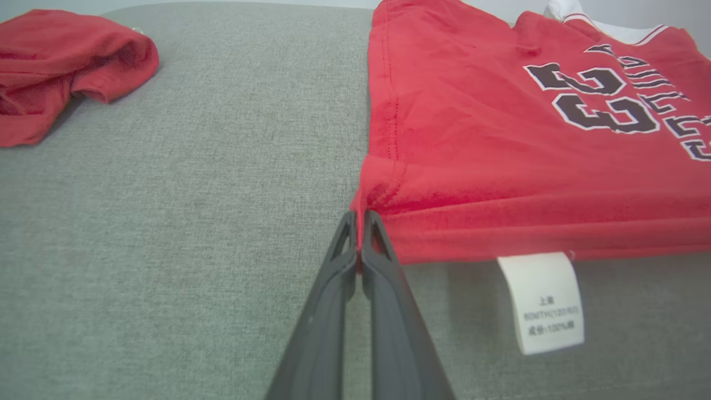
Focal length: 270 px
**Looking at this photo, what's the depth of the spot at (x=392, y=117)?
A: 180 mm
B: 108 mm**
A: 180 mm

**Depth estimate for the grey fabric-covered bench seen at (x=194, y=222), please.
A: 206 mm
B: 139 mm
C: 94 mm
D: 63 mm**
B: 139 mm

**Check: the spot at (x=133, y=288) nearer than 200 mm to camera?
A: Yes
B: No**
A: Yes

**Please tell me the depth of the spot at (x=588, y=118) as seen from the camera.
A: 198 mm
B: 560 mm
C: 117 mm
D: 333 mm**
A: 198 mm

